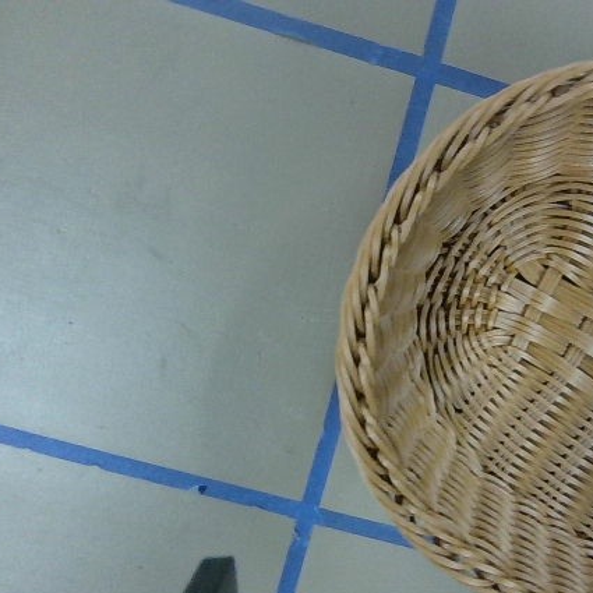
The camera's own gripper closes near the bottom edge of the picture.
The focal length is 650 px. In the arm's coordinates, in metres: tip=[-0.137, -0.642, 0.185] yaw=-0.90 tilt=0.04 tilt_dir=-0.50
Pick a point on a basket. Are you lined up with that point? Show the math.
Basket: pixel (564, 271)
Spot straight below the gripper: (399, 441)
Gap right in the image ≈ 0.086 m
Gap up in the image ≈ 0.071 m
Image right, in the arm's axes = (cos(yaw), sin(yaw)) = (cos(-0.90), sin(-0.90)) = (0.622, -0.783)
Image up, in the arm's axes = (-sin(yaw), cos(yaw)) = (0.783, 0.622)
Move = gap right × image right + gap up × image up = 0.086 × (0.622, -0.783) + 0.071 × (0.783, 0.622) = (0.109, -0.023) m
New position = tip + move = (-0.137, -0.642) + (0.109, -0.023) = (-0.028, -0.665) m
Length of the move = √(0.109² + (-0.023)²) = 0.111 m
Lined up (within 0.02 m)? 0.111 ≥ 0.02, so no
